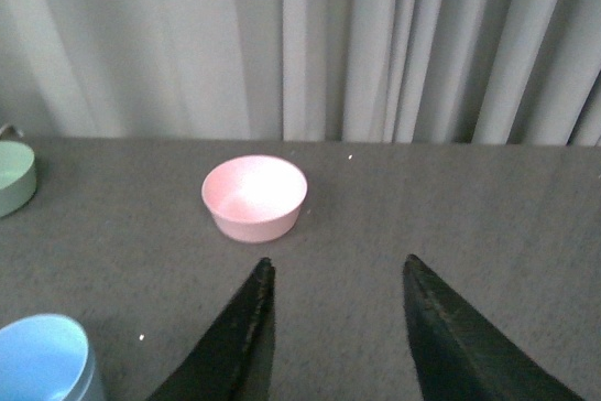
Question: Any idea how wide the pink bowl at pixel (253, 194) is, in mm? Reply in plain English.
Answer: The physical width of the pink bowl at pixel (253, 194) comes out to 114 mm.

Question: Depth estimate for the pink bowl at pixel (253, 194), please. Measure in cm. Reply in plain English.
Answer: From the lens, the pink bowl at pixel (253, 194) is about 56.0 cm away.

